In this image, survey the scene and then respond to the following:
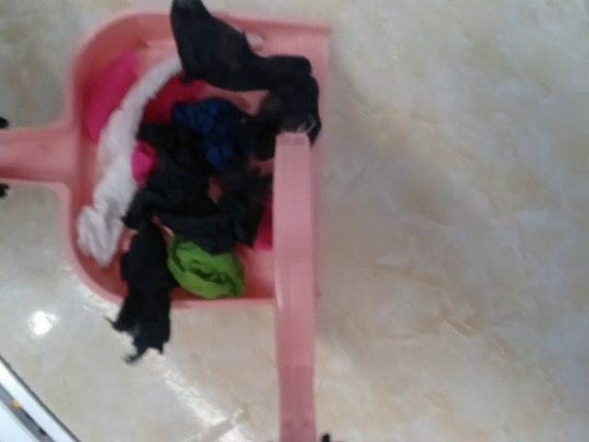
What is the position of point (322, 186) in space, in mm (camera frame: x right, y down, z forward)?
(18, -19, 260)

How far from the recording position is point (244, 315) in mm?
257

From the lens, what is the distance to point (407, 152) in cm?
26.4

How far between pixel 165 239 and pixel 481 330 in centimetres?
19.4

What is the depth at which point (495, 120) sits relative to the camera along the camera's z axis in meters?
0.27

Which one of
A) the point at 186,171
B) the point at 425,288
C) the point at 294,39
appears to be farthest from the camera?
the point at 425,288

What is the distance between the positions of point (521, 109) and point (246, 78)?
0.18 metres

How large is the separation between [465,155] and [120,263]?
0.20 m

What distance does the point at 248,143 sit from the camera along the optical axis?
0.707ft

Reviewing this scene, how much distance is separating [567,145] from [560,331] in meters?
0.12

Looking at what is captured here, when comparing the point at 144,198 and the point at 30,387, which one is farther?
the point at 30,387

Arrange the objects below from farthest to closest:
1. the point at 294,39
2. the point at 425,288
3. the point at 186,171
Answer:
the point at 425,288, the point at 294,39, the point at 186,171

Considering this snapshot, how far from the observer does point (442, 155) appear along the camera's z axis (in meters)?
0.27

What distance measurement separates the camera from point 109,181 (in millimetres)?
209

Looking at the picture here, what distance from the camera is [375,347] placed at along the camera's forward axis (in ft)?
0.87

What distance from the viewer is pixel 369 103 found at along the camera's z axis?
26.1 cm

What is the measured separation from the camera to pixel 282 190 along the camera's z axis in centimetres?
11.8

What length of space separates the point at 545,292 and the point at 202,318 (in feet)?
0.70

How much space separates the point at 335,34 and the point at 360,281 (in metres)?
0.14

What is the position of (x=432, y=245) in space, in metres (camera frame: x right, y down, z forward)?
(0.083, 0.014, 0.267)

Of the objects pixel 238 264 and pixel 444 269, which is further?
pixel 444 269

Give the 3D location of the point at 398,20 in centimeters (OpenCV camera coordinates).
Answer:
(6.5, -11.9, 26.2)
